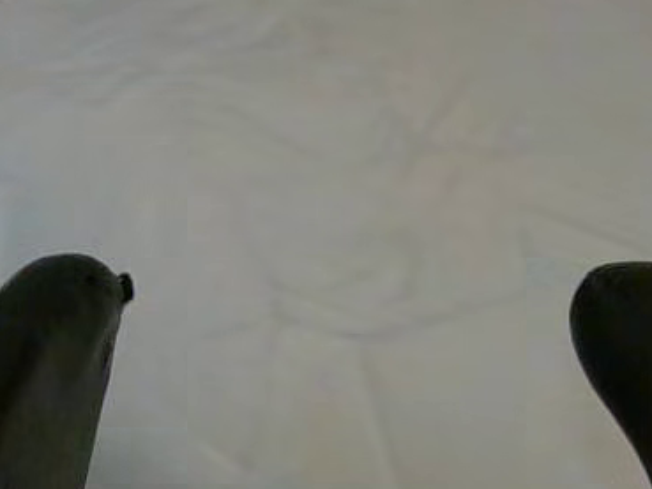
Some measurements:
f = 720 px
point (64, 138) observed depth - 0.382 m.
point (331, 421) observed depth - 0.249 m.
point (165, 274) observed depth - 0.303 m.
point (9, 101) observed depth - 0.414 m.
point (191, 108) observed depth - 0.405 m.
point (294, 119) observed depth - 0.395 m.
